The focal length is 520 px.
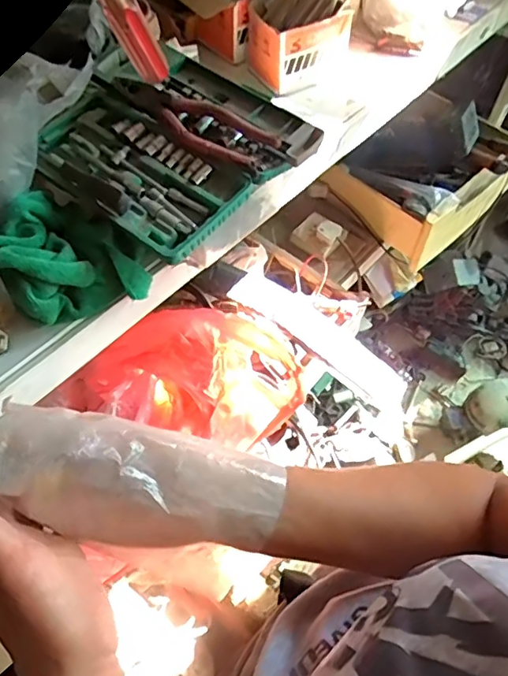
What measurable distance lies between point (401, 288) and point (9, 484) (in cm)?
131.0

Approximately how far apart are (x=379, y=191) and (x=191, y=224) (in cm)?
67.6

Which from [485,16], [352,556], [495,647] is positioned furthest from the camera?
[485,16]

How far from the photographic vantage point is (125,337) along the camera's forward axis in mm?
699

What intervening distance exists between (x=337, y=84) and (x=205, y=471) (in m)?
0.616

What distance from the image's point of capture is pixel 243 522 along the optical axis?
35.2 cm

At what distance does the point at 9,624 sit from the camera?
257 millimetres

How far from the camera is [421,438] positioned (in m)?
1.495

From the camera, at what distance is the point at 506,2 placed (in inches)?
33.03

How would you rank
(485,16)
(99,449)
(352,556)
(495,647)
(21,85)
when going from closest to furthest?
(495,647)
(99,449)
(352,556)
(21,85)
(485,16)

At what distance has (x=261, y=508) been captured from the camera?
0.355 meters

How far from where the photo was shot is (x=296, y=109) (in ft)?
2.366

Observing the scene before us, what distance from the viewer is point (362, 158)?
3.603 ft

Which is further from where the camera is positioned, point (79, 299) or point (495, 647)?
point (79, 299)

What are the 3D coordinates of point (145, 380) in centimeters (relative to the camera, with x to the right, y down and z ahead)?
(-14.1, 5.6, 68.2)

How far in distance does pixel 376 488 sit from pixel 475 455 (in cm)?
69.4

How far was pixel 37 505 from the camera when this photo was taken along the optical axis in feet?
1.066

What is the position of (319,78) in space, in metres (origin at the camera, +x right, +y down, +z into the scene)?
(0.092, -0.363, 0.734)

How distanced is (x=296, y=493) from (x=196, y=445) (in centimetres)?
7.9

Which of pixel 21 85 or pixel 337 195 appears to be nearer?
pixel 21 85

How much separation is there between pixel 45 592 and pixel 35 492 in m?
0.073

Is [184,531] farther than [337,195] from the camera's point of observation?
No

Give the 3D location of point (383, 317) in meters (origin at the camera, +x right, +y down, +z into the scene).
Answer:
(0.379, -0.059, 1.532)
